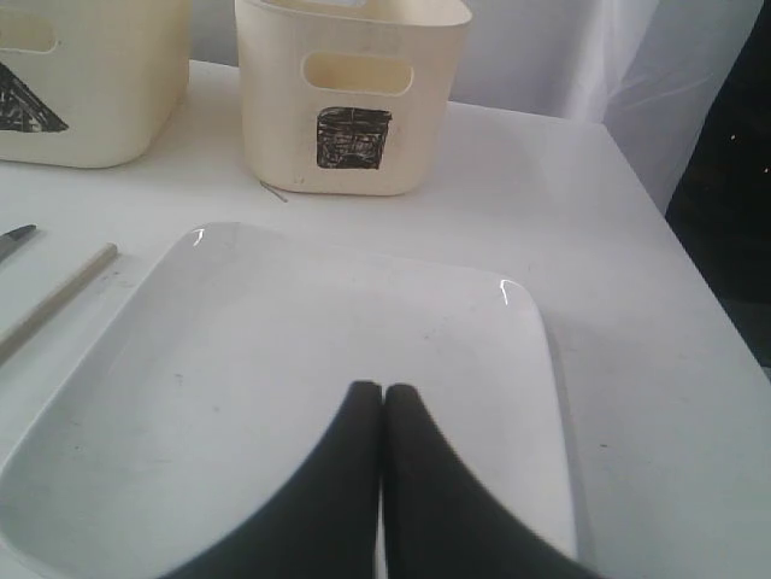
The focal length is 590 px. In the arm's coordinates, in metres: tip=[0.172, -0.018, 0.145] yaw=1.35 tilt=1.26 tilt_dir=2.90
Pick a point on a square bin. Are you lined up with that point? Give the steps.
Square bin: at (351, 101)
Going straight down, the gripper lands: below the picture
Offset right in the picture ≈ -0.016 m
Offset up in the picture ≈ 0.344 m
Picture right, in the arm's axes = (cos(yaw), sin(yaw)) = (cos(1.35), sin(1.35)) = (0.219, 0.976)
Picture up, in the arm's axes = (-sin(yaw), cos(yaw)) = (-0.976, 0.219)
Move = offset right * picture right + offset up * picture up = -0.016 * (0.219, 0.976) + 0.344 * (-0.976, 0.219) = (-0.339, 0.060) m
New position = tip + move = (0.172, -0.018) + (-0.339, 0.060) = (-0.167, 0.042) m
Length of the move = sqrt((-0.339)^2 + 0.060^2) = 0.344 m
Lined up (within 0.02 m)? 0.344 >= 0.02, so no
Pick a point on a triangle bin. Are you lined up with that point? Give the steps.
Triangle bin: at (84, 85)
Going straight down, the gripper lands: below the picture
Offset right in the picture ≈ -0.205 m
Offset up in the picture ≈ 0.342 m
Picture right, in the arm's axes = (cos(yaw), sin(yaw)) = (cos(1.35), sin(1.35)) = (0.219, 0.976)
Picture up, in the arm's axes = (-sin(yaw), cos(yaw)) = (-0.976, 0.219)
Move = offset right * picture right + offset up * picture up = -0.205 * (0.219, 0.976) + 0.342 * (-0.976, 0.219) = (-0.379, -0.125) m
New position = tip + move = (0.172, -0.018) + (-0.379, -0.125) = (-0.207, -0.143) m
Length of the move = sqrt((-0.379)^2 + (-0.125)^2) = 0.399 m
Lined up (within 0.02 m)? 0.399 >= 0.02, so no
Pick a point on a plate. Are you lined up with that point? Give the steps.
Plate: at (302, 363)
Going straight down, the gripper lands: below the picture
Offset right in the picture ≈ -0.030 m
Offset up in the picture ≈ 0.157 m
Picture right, in the arm's axes = (cos(yaw), sin(yaw)) = (cos(1.35), sin(1.35)) = (0.219, 0.976)
Picture up, in the arm's axes = (-sin(yaw), cos(yaw)) = (-0.976, 0.219)
Move = offset right * picture right + offset up * picture up = -0.030 * (0.219, 0.976) + 0.157 * (-0.976, 0.219) = (-0.160, 0.005) m
New position = tip + move = (0.172, -0.018) + (-0.160, 0.005) = (0.012, -0.013) m
Length of the move = sqrt((-0.160)^2 + 0.005^2) = 0.160 m
Lined up (within 0.02 m)? 0.160 >= 0.02, so no
